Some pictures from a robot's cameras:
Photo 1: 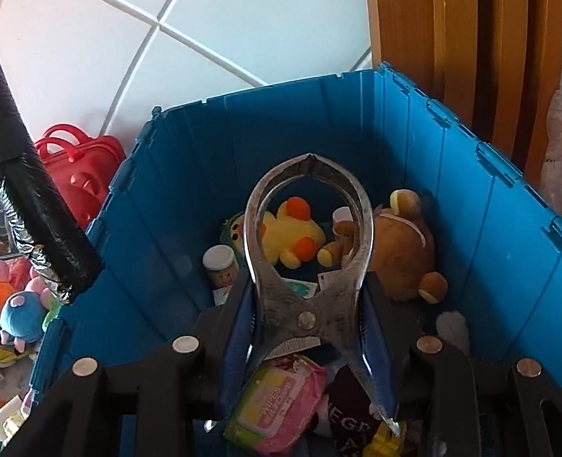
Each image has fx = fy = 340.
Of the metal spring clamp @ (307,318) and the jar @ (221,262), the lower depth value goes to the metal spring clamp.
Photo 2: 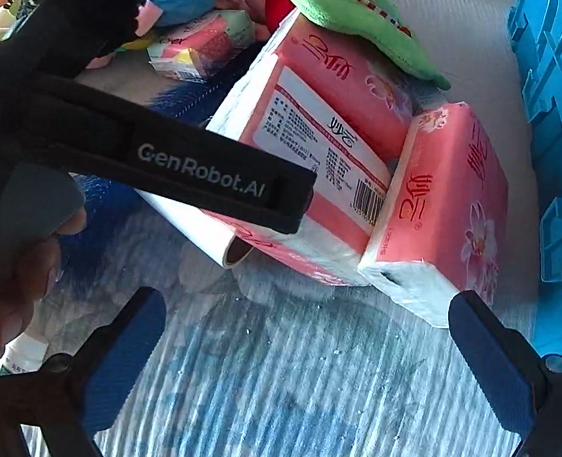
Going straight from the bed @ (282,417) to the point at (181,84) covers 0.306 m.
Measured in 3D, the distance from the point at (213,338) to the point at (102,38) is 0.191 m.
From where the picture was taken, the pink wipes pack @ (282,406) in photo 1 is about 0.388 m away.
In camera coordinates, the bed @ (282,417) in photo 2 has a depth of 0.195 m.
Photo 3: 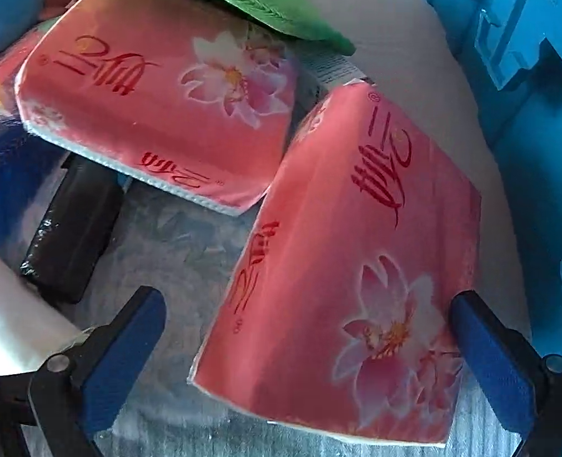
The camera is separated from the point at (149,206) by 0.176 m.
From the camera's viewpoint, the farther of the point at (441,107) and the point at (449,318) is the point at (441,107).
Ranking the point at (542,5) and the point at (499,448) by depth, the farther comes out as the point at (499,448).
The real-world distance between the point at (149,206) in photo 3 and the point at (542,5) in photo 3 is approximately 0.205 m.
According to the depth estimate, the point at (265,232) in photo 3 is 0.096 m from the camera.
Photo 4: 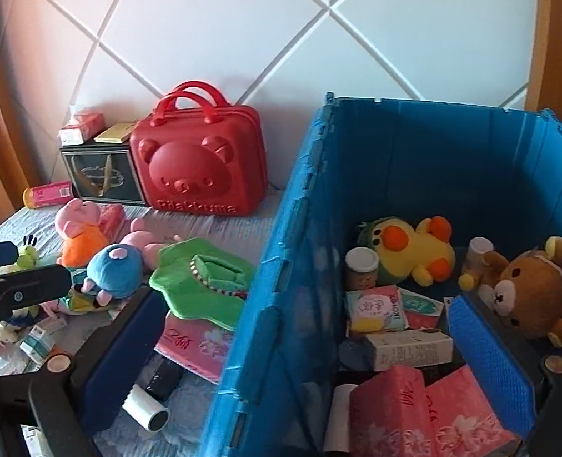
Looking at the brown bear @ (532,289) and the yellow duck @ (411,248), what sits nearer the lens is the brown bear.
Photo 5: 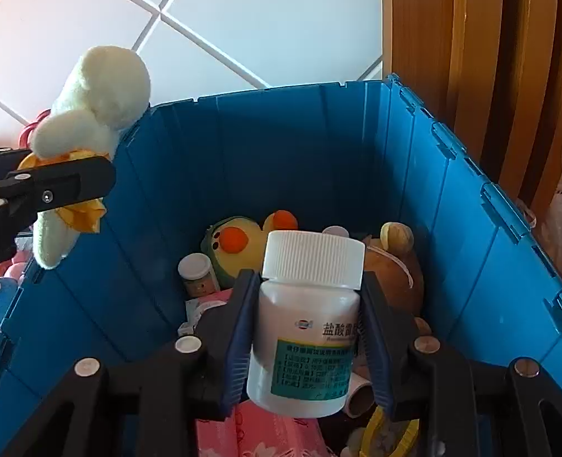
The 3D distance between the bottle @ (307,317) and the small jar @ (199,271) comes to 0.419 m.
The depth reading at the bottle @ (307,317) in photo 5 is 0.099 m.
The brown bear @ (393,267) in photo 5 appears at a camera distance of 0.359 m.
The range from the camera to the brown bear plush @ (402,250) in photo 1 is 0.394 m.
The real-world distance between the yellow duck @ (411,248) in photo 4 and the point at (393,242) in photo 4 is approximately 0.033 m.
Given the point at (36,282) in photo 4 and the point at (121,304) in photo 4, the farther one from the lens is the point at (121,304) in photo 4.
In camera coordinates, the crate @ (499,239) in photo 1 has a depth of 0.273 m.
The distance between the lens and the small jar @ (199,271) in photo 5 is 0.496 m.
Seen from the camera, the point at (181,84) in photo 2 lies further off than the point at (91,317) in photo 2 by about 0.089 m.
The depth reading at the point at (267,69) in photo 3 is 0.145 m.
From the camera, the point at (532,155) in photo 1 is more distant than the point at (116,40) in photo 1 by 0.120 m.
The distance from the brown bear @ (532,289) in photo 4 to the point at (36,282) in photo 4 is 0.492 m.
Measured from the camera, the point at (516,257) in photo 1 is 0.248 m away.
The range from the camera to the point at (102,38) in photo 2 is 0.070 m.
